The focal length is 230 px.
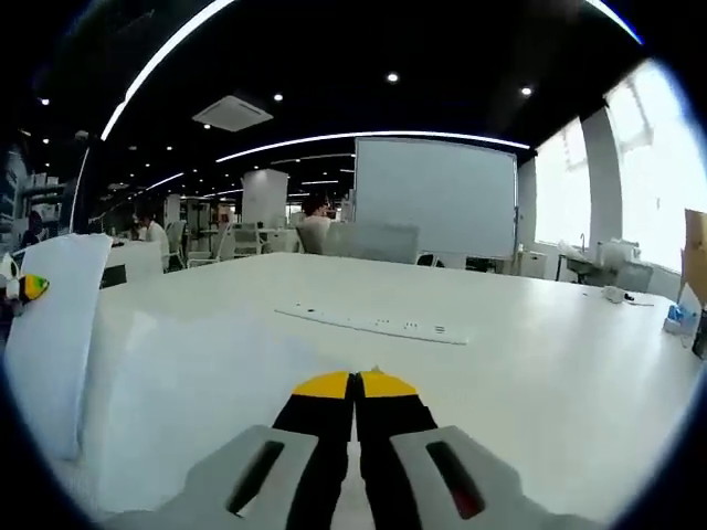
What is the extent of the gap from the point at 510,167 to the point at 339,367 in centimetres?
131.4

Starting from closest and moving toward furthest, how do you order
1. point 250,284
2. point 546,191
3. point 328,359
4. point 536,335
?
1. point 328,359
2. point 536,335
3. point 250,284
4. point 546,191

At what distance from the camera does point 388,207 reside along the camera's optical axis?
1.131 metres

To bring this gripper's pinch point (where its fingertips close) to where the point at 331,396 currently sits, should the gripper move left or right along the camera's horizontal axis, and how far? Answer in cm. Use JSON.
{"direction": "left", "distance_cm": 2.0}

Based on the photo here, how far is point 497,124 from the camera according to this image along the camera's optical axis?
9.015ft

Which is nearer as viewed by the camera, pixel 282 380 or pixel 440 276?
pixel 282 380

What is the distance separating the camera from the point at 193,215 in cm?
445.6

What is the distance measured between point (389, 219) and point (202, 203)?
16.862ft

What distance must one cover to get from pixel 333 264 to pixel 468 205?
77.2 centimetres

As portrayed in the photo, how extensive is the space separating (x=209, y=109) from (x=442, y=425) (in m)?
3.604

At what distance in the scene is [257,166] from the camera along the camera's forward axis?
4.408 m

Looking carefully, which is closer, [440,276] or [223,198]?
[440,276]

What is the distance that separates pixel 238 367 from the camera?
19.9cm

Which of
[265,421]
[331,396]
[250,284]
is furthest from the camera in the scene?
[250,284]

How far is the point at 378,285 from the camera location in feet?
1.792

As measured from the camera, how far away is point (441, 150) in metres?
1.029

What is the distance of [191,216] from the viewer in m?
4.444

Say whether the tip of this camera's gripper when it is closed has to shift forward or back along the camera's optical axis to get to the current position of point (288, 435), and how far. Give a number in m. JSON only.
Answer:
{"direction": "back", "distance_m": 0.074}

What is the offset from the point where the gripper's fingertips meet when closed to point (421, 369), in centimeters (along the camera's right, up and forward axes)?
(5.8, -4.9, 9.0)

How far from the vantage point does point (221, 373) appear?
18.3 cm

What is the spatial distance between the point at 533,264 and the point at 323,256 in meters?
2.902

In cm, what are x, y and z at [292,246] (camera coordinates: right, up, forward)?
(-98.2, 34.1, 360.5)

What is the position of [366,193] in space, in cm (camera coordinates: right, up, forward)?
(6.2, 37.7, 113.7)

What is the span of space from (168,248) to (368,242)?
7.018 feet

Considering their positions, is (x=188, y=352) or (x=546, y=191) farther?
(x=546, y=191)

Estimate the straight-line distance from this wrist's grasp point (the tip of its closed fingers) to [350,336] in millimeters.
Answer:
168

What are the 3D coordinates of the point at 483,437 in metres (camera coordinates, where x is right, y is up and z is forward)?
(0.096, -0.126, 0.117)
